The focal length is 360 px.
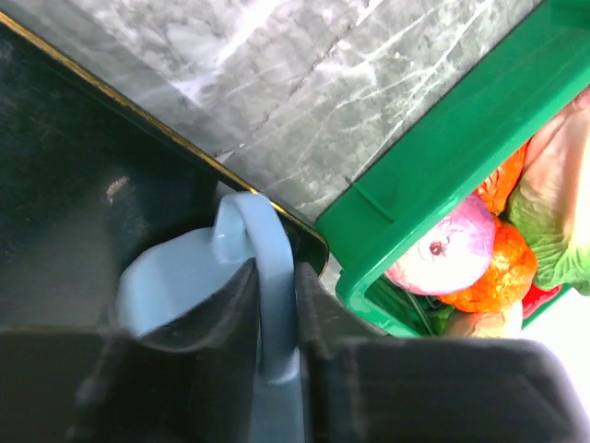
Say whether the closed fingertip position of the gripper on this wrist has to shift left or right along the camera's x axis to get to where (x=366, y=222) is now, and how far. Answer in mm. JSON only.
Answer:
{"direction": "right", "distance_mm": 46}

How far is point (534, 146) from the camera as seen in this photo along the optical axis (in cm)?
22.8

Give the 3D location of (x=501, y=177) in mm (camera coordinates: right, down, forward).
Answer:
(137, -30, 236)

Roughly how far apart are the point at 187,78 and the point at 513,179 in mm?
215

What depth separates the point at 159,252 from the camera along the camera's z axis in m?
0.17

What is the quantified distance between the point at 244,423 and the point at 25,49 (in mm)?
127

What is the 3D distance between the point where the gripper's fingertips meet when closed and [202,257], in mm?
40

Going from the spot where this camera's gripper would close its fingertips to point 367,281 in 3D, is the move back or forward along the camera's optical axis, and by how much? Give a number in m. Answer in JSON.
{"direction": "forward", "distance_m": 0.032}

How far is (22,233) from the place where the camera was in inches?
5.74

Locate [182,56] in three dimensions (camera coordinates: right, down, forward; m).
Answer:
(-0.043, -0.064, 0.137)

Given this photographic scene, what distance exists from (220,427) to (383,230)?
0.449ft

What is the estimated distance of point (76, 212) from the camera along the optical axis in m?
0.15

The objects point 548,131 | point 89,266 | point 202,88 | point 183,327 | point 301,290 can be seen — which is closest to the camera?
point 183,327

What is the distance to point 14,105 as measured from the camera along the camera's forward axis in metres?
0.12

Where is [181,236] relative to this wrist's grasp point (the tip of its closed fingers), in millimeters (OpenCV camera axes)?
(-50, -11, 30)

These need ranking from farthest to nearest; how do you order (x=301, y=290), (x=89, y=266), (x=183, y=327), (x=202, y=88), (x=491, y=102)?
(x=491, y=102)
(x=89, y=266)
(x=202, y=88)
(x=301, y=290)
(x=183, y=327)

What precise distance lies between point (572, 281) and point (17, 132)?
37.5 cm

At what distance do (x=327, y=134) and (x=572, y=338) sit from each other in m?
0.63

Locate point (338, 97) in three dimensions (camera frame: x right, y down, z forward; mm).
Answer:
(23, -64, 183)

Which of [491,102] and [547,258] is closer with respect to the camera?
[491,102]

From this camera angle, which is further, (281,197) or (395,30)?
(281,197)

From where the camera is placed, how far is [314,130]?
0.19 metres

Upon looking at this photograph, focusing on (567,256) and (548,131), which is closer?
(548,131)

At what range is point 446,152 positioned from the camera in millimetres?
190

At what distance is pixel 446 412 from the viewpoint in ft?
0.10

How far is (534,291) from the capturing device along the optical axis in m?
0.35

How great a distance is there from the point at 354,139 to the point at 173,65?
0.348ft
